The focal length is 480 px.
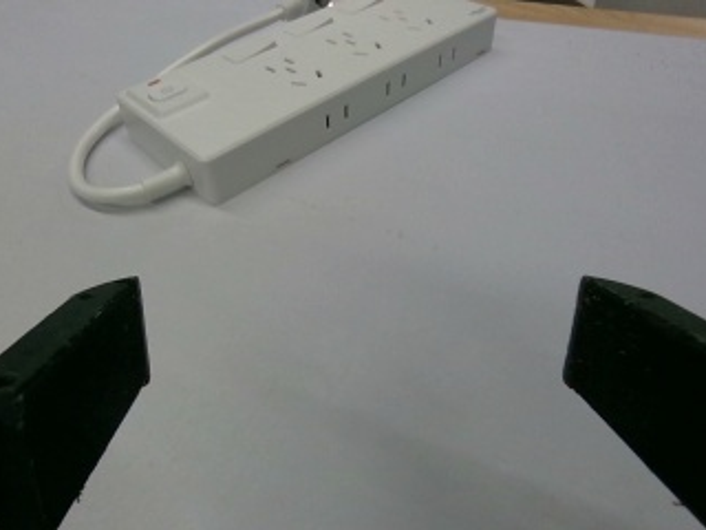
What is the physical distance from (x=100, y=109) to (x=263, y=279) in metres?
0.17

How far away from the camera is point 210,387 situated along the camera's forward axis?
151 mm

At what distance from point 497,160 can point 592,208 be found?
0.156 feet

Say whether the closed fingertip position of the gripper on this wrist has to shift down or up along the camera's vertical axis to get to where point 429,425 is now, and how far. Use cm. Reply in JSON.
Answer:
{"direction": "down", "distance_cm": 4.1}

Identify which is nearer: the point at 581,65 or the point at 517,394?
the point at 517,394

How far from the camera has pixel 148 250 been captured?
0.19 metres

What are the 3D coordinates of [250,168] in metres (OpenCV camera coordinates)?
(-0.047, -0.044, 0.215)

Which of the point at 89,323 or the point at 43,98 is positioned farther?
the point at 43,98

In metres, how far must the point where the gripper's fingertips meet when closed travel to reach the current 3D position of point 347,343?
0.05

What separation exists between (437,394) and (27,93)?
309 mm

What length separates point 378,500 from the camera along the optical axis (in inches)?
5.09

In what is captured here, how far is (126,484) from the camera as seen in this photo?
130mm

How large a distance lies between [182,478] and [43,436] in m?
0.08

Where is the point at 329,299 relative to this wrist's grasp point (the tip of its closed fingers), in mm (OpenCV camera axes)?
(-8, 6, 63)

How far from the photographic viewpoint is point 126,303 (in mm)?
82

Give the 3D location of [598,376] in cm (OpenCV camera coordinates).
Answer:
(4.5, 2.0, 9.2)

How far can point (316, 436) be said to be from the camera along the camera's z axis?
141 mm

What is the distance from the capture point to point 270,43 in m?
0.27

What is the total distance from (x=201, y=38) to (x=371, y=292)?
0.862 ft

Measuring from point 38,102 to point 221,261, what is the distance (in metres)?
0.20

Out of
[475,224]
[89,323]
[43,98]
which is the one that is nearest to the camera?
[89,323]

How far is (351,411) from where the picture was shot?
0.15 meters

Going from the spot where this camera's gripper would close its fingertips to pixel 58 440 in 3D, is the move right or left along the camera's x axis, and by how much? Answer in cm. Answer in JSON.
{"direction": "left", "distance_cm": 3.9}

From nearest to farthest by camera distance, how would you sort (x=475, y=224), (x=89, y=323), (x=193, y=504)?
(x=89, y=323)
(x=193, y=504)
(x=475, y=224)

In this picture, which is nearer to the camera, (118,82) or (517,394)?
(517,394)

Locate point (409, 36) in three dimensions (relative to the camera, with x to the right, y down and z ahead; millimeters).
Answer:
(31, -128, 272)

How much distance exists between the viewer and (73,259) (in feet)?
0.62
